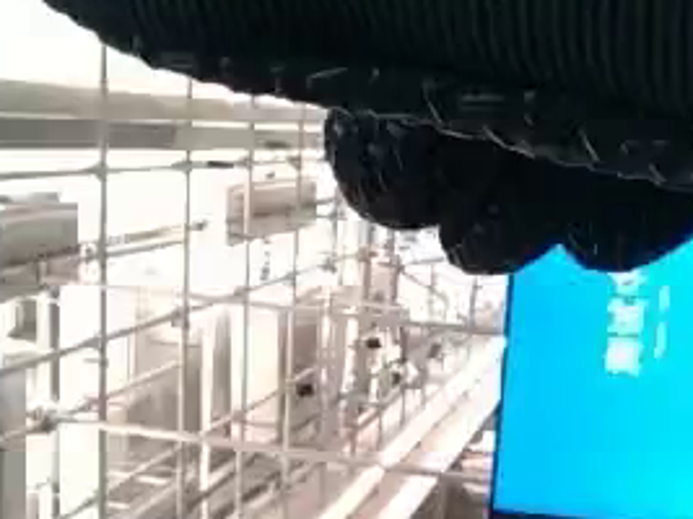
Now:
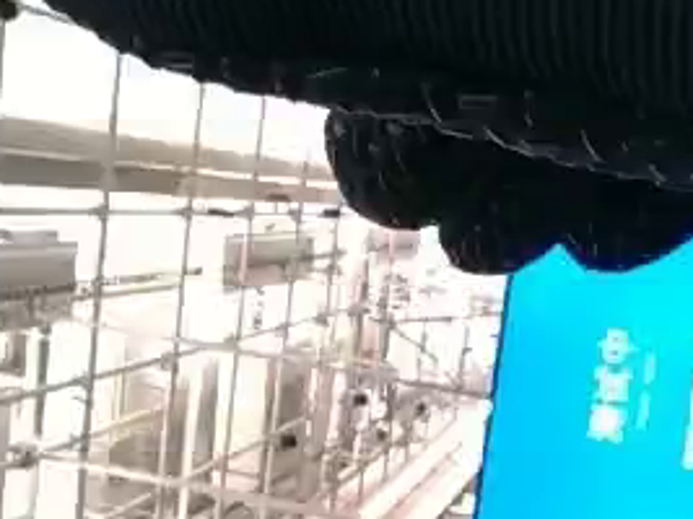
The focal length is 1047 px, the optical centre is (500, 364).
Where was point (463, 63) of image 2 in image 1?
on the gripper
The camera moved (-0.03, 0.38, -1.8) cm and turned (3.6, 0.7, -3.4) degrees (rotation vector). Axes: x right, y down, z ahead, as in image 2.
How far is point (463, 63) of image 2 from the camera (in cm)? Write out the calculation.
In image 1: it moves with the camera, so can't triangulate
Depth by eye ≈ 7.0 cm
